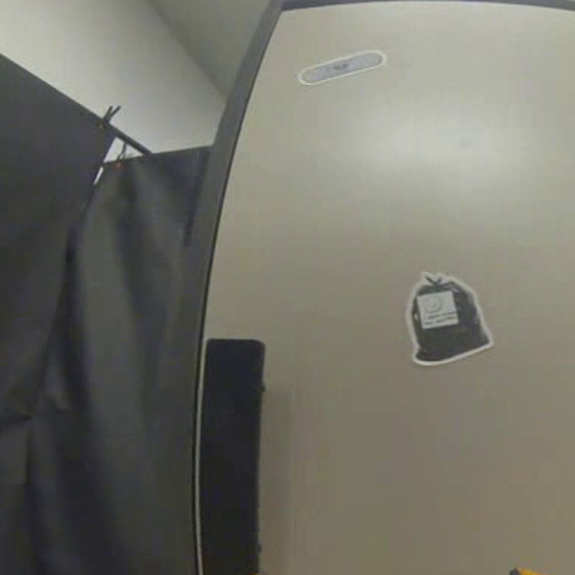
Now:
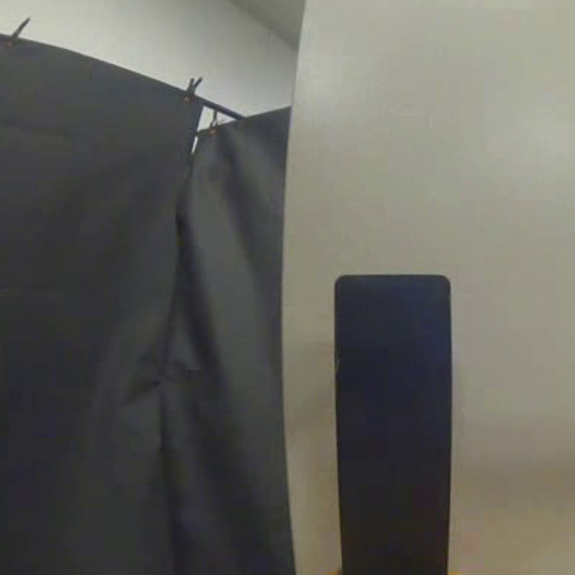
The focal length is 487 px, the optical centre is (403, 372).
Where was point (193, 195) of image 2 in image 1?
[88, 227]
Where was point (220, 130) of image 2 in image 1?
[126, 163]
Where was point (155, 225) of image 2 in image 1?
[46, 253]
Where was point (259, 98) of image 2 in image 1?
[169, 136]
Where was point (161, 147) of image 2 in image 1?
[65, 173]
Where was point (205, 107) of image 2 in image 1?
[117, 138]
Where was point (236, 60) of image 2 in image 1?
[159, 92]
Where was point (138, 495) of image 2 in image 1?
[4, 530]
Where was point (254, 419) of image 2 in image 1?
[119, 463]
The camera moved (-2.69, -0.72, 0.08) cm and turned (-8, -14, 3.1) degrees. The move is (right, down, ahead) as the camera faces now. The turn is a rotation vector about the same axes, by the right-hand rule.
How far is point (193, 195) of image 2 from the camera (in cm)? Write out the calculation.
Match in image 1: (88, 227)
Lens distortion: too large to triangulate
Depth by eye ≈ 107.4 cm
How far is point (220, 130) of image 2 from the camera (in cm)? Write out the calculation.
Match in image 1: (126, 163)
Lens distortion: too large to triangulate
Depth by eye ≈ 112.7 cm
